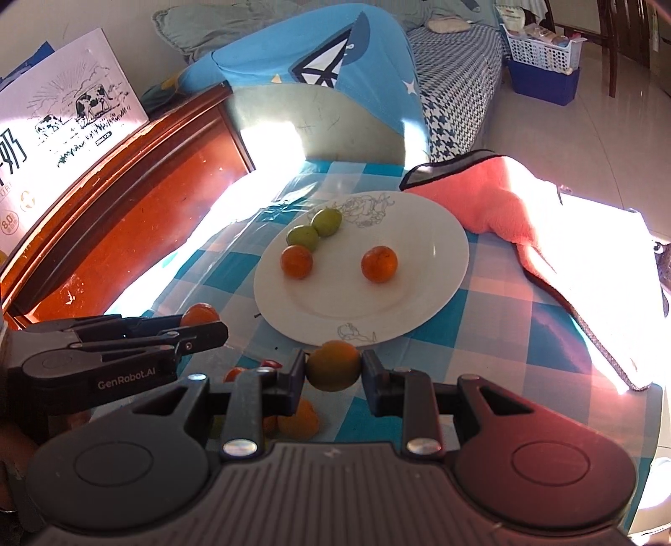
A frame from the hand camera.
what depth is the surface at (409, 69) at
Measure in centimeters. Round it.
32 centimeters
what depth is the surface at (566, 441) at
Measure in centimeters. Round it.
5 centimeters
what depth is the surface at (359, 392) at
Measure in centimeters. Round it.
21 centimeters
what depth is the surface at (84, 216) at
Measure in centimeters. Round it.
30 centimeters
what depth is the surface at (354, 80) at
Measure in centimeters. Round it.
33 centimeters
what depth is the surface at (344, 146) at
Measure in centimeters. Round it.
43 centimeters
